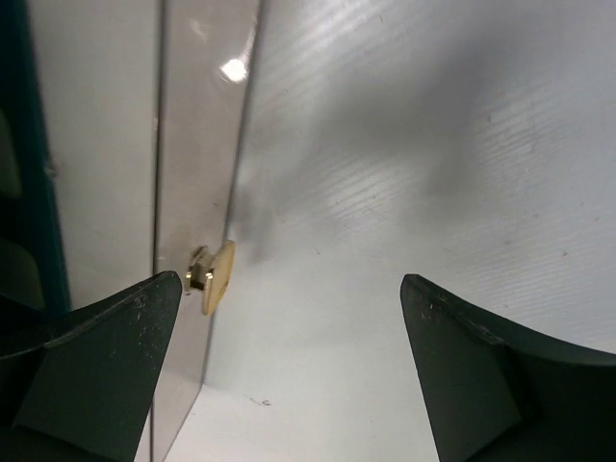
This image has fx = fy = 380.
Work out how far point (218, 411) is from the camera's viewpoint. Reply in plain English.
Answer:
Point (218, 411) is at a depth of 32.5 centimetres.
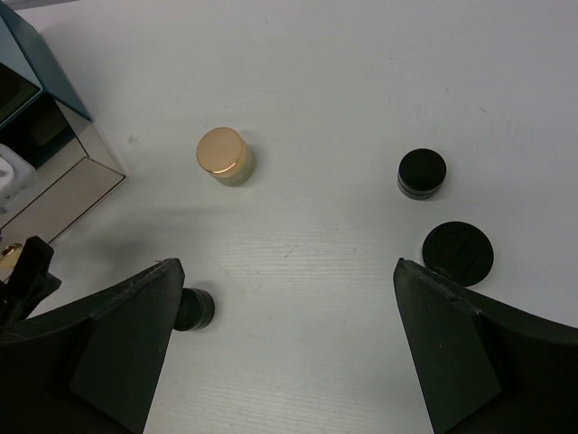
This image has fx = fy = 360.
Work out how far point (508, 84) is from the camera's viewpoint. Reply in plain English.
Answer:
Point (508, 84) is at a depth of 37.8 centimetres.
